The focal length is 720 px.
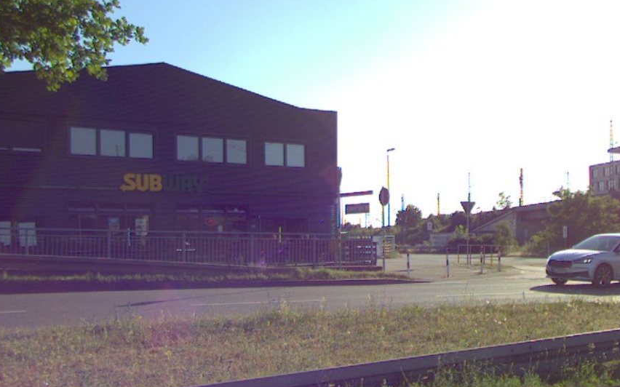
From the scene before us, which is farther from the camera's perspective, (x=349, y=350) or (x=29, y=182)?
(x=29, y=182)

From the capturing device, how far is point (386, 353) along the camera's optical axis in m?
7.35

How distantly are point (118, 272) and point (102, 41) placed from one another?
10.6 m

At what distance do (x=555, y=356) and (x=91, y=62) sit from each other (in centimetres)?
515

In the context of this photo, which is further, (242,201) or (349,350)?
(242,201)

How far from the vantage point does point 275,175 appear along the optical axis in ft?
109

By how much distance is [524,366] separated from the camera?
6458 mm

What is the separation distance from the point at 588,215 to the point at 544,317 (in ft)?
217

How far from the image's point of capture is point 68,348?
7524 millimetres

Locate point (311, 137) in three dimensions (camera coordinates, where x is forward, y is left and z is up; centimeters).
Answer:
(3436, -6, 253)

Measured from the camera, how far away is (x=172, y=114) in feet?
99.8

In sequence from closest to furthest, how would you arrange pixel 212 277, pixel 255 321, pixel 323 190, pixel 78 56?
pixel 78 56 → pixel 255 321 → pixel 212 277 → pixel 323 190

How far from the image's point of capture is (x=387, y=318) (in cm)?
995

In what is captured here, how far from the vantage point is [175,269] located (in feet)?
57.0

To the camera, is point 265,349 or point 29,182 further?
point 29,182

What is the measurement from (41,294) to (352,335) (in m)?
7.61

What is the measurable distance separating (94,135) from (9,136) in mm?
3269

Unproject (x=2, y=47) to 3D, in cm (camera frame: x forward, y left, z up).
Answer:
(748, 320, 145)

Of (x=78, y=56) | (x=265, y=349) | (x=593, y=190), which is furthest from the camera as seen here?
(x=593, y=190)

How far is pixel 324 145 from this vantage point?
34954 mm

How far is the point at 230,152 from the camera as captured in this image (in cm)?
3189

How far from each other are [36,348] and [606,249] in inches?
662

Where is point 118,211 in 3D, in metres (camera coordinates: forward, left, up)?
(34.00, 9.15, -0.84)
